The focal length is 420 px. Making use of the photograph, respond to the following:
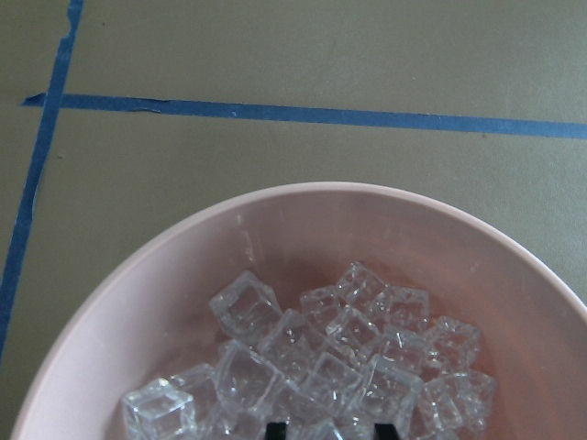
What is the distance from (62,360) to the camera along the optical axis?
13.7cm

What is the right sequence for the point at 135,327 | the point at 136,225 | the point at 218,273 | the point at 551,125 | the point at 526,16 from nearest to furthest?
the point at 135,327
the point at 218,273
the point at 136,225
the point at 551,125
the point at 526,16

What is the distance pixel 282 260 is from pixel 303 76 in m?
0.14

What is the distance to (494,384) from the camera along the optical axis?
189mm

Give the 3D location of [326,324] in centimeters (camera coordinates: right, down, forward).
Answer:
(1.4, 4.8, 19.5)

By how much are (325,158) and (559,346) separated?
6.08 inches

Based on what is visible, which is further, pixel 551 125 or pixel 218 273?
pixel 551 125

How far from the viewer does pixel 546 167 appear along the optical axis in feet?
0.85

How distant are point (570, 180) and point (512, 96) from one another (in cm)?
6.3

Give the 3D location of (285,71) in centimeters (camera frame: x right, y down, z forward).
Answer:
(-0.6, -9.5, 27.3)

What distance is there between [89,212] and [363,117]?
0.17m

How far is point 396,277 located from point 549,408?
0.08 metres

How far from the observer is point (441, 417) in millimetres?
184

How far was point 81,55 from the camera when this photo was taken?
273 mm

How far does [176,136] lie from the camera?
0.854 feet

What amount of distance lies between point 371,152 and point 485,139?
72 millimetres

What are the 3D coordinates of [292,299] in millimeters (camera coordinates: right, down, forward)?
(-1, 40, 208)

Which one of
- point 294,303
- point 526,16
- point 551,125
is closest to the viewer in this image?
point 294,303

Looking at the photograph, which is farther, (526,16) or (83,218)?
(526,16)

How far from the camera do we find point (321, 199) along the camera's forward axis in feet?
0.51

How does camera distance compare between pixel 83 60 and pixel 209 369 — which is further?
pixel 83 60

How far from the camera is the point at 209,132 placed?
261 millimetres

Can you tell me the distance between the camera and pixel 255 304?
19.0 cm
